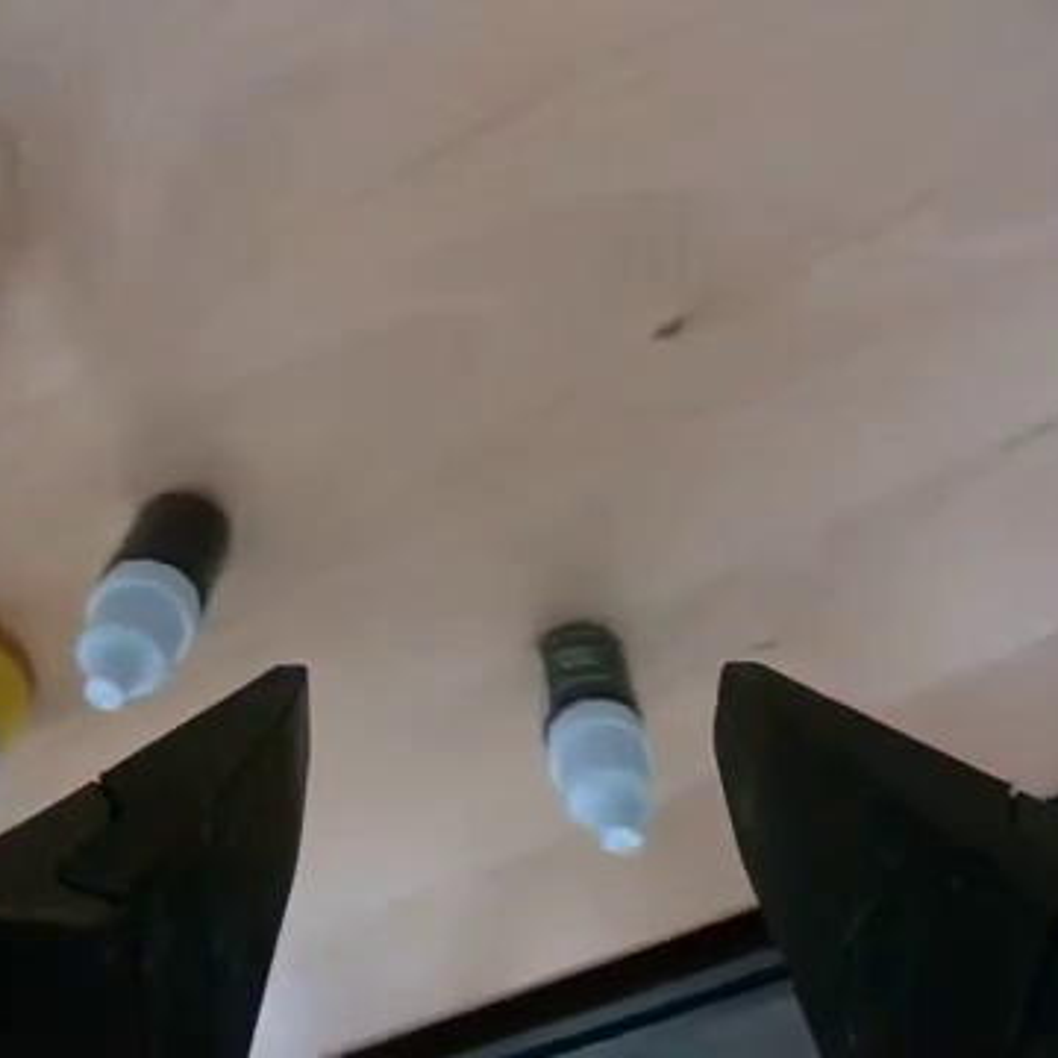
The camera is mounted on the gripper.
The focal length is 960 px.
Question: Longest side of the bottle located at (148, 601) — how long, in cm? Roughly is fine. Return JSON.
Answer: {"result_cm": 4}

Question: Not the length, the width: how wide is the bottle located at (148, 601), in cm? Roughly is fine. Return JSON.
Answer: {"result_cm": 2}

